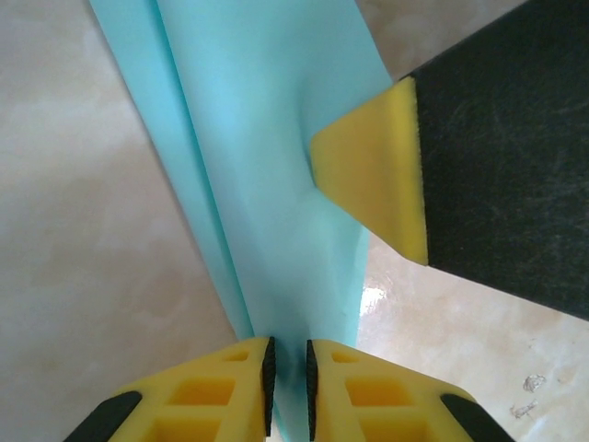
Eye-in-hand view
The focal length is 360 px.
Range to point [87, 209] (metres)? Digits only.
0.086

which of point [376, 153] and point [385, 29] does the camera see from farther away
point [385, 29]

Can you measure point [303, 339] to point [190, 398] (metres)? Digits only.
0.039

